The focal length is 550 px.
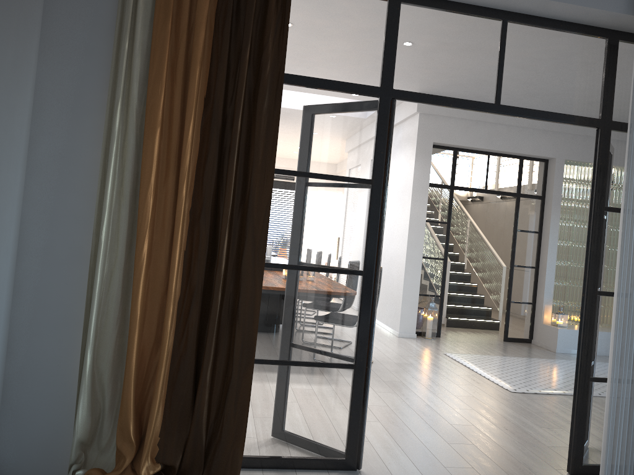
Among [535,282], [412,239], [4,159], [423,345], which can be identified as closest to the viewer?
[4,159]

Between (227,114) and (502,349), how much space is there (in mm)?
5850

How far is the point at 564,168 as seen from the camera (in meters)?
8.01

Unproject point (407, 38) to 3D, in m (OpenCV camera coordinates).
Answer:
(0.52, -1.05, 3.12)

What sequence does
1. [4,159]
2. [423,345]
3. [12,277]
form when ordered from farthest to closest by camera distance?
[423,345]
[12,277]
[4,159]

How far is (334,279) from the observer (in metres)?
3.04

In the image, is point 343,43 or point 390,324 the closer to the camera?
point 343,43

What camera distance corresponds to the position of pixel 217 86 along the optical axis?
2.63 m

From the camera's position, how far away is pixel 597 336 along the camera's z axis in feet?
10.9

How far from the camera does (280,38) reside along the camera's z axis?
2.64 m

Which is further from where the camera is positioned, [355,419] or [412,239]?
[412,239]

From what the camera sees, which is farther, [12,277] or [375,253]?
[375,253]

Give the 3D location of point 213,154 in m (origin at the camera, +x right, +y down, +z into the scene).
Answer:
(-0.49, -0.33, 2.61)

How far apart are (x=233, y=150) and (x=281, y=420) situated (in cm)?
149

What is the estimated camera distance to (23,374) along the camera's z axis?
8.41 ft

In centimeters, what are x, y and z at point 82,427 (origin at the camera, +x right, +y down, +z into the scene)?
(-106, 93, 249)

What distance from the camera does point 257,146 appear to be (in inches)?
102

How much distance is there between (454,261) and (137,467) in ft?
28.9

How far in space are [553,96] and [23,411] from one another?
10.8 ft

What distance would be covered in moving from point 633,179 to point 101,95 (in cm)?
286

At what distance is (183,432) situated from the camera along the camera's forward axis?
8.42 ft

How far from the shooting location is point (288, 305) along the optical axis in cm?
300

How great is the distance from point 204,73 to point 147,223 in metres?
0.77
